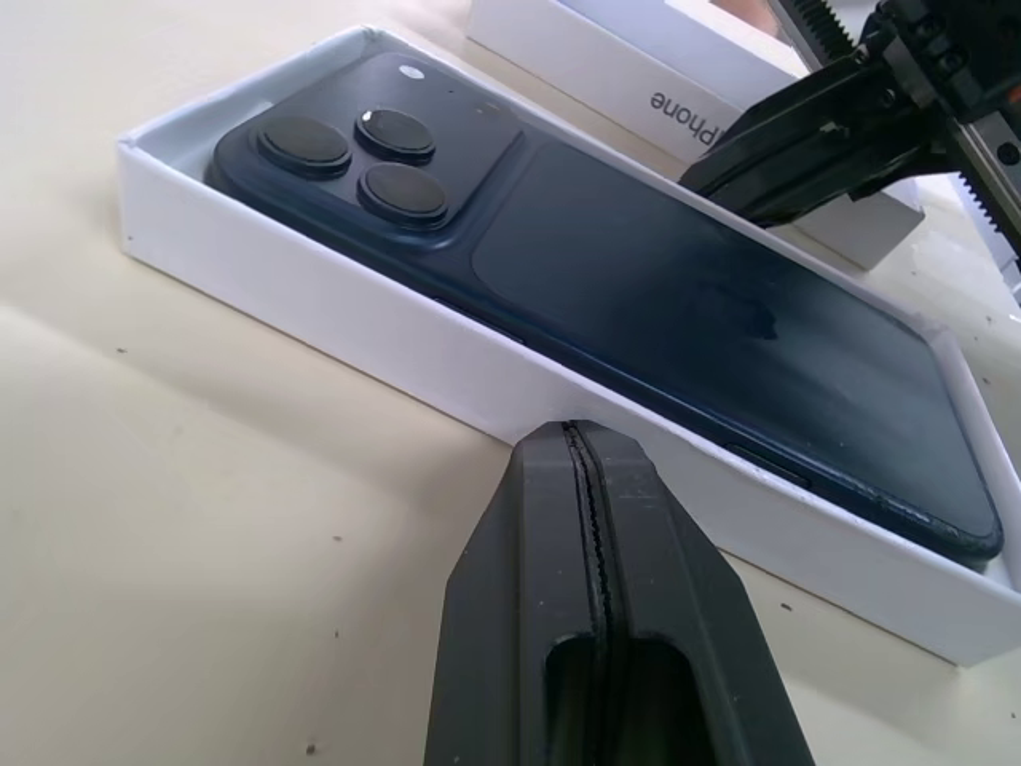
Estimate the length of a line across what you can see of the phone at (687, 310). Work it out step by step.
Actual span ≈ 15.1 cm
Endpoints: (279, 103), (973, 456)
Span in pixels = √((973 − 279)² + (456 − 103)²) = 779 px
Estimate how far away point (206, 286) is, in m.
0.10
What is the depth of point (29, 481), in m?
0.08
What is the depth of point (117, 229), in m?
0.11
